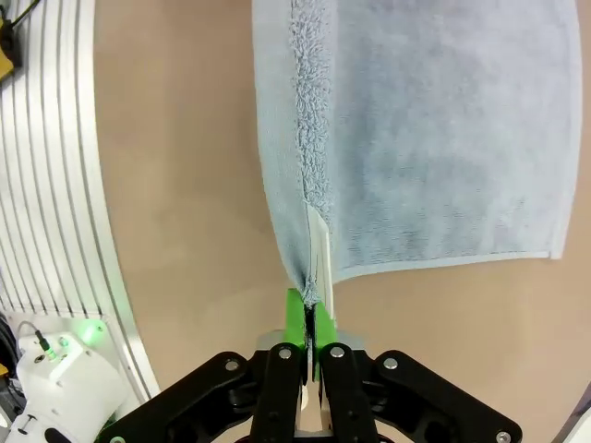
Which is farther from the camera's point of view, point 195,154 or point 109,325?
point 109,325

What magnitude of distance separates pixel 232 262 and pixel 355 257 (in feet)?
0.30

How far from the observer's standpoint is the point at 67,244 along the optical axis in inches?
14.99

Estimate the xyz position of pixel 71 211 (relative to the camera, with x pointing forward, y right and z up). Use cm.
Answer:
(36.8, -29.4, 2.0)

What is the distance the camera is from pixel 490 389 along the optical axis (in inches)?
11.96

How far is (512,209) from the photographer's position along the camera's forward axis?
235 mm

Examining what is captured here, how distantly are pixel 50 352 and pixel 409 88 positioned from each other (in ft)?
1.82

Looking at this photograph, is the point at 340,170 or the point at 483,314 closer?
the point at 340,170

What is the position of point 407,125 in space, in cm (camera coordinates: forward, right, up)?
(21.4, 7.6, 7.0)

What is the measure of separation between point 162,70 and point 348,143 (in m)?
0.14

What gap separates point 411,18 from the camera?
7.47 inches

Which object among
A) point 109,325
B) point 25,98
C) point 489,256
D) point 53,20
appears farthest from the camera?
point 109,325

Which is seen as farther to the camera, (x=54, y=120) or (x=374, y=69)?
(x=54, y=120)

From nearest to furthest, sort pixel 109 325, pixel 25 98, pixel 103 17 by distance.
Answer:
pixel 103 17 → pixel 25 98 → pixel 109 325

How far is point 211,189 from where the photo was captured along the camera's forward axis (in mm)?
225

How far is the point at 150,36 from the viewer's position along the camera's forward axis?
0.619ft

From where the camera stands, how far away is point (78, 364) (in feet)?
1.27

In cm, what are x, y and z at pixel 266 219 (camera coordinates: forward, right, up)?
(23.3, -2.1, 0.6)

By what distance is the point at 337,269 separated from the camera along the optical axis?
245 millimetres

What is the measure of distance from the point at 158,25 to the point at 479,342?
1.248 feet

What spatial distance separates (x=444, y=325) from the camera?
0.27 metres

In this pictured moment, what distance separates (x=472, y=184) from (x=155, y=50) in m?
0.25

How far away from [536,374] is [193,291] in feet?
1.30
